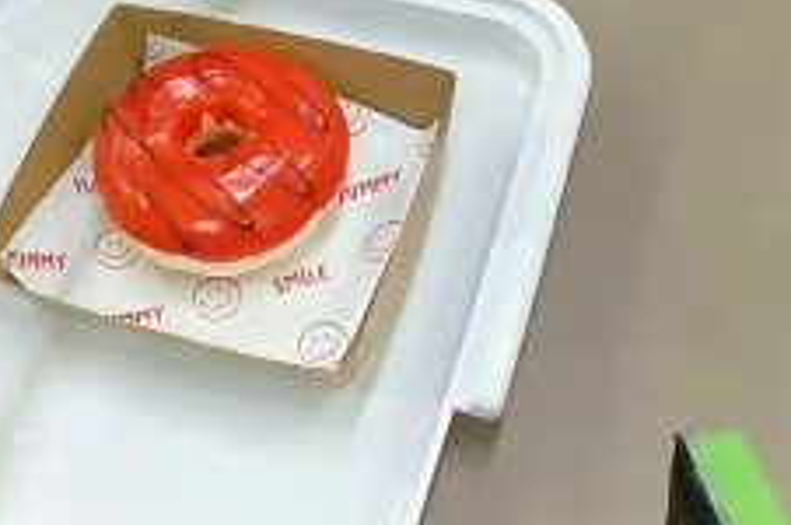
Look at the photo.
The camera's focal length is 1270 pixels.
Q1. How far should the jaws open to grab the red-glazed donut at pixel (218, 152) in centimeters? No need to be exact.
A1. 9

